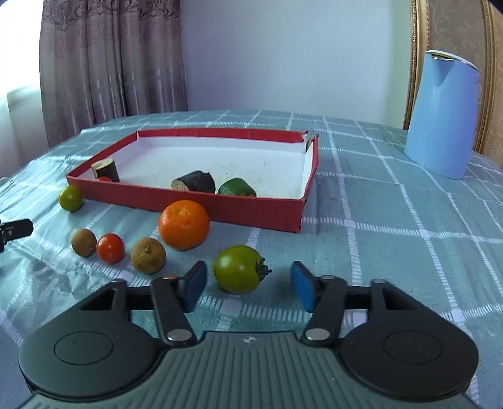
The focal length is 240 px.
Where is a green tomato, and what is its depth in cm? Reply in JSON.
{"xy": [240, 270], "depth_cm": 14.6}
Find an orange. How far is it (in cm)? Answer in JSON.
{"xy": [184, 222], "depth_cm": 18.3}
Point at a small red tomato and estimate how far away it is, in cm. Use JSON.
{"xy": [110, 244], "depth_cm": 17.3}
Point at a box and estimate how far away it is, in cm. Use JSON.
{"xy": [278, 162], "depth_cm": 32.7}
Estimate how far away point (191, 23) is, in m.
1.022
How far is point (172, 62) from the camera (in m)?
1.160
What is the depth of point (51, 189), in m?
0.298
